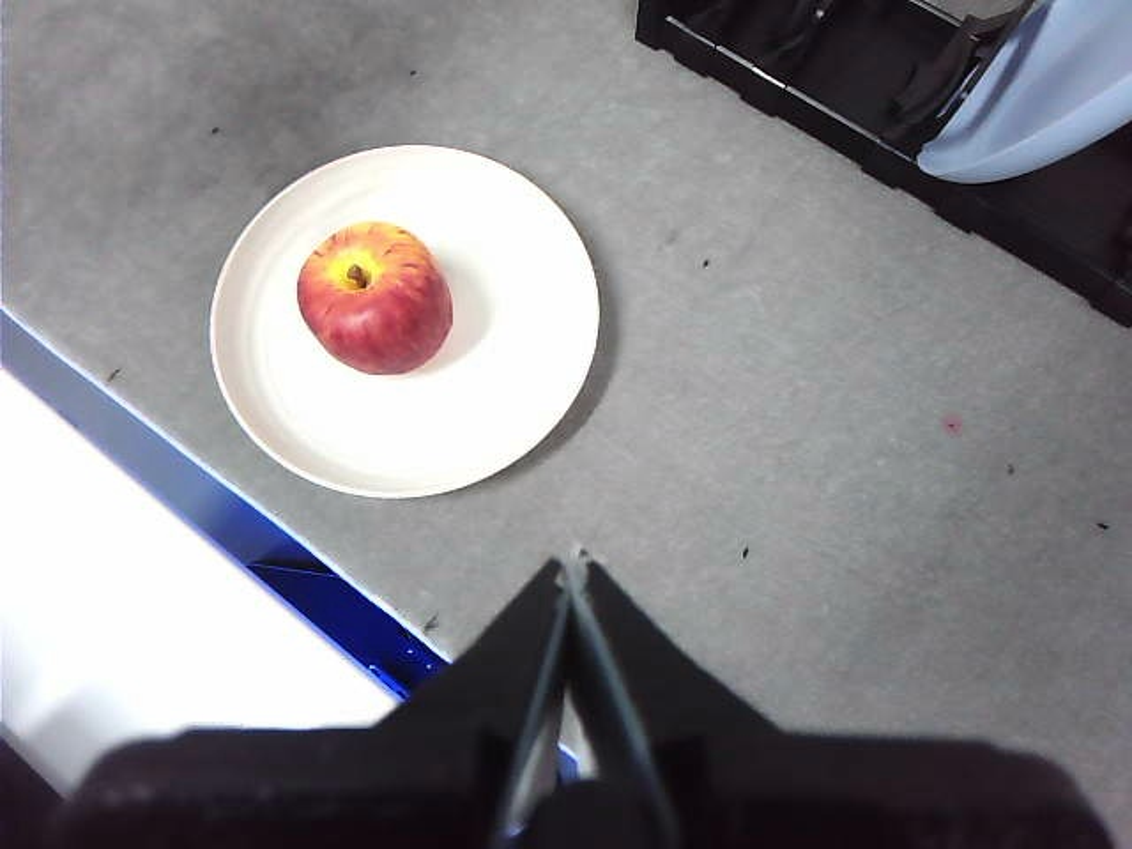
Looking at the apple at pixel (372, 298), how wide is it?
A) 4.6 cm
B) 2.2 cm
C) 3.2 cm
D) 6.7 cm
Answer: D)
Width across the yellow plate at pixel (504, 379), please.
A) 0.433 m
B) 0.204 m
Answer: B)
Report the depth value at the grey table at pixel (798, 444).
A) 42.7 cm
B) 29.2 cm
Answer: A)
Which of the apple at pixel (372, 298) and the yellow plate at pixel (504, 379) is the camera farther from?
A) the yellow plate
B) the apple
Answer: A)
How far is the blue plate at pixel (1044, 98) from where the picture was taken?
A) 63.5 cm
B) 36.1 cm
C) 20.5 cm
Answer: B)
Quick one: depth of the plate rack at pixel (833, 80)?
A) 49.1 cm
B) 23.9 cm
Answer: A)
